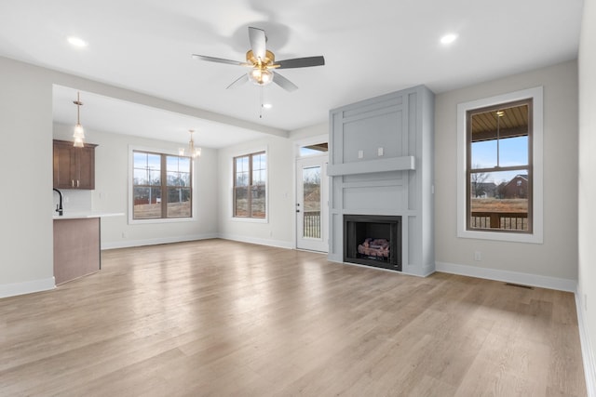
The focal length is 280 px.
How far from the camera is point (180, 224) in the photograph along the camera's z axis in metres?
8.15

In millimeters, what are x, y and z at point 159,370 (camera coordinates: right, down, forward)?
(-917, 1142, 1888)

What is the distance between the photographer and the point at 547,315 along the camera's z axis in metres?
2.77

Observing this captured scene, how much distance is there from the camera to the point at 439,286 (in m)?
3.71

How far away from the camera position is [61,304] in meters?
3.10

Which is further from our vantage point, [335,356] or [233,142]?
[233,142]

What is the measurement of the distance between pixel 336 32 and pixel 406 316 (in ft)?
9.61

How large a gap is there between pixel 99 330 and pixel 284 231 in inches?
189

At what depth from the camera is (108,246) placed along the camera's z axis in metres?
6.80

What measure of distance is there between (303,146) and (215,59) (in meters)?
4.05

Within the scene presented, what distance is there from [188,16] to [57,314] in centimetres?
317

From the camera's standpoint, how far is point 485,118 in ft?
13.9

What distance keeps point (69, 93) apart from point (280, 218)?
184 inches

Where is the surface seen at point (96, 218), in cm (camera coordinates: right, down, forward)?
(-336, 34, 474)

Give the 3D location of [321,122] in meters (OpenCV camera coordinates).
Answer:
(0.52, -1.67, 6.24)

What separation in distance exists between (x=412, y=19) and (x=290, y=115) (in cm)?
327

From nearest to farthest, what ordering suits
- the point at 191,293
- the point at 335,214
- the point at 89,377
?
the point at 89,377 → the point at 191,293 → the point at 335,214

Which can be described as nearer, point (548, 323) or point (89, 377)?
point (89, 377)

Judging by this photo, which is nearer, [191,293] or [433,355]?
[433,355]

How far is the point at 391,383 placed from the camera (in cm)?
176

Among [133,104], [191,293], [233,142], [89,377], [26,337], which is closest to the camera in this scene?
[89,377]

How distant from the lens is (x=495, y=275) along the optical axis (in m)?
3.98

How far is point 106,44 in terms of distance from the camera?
3.10m
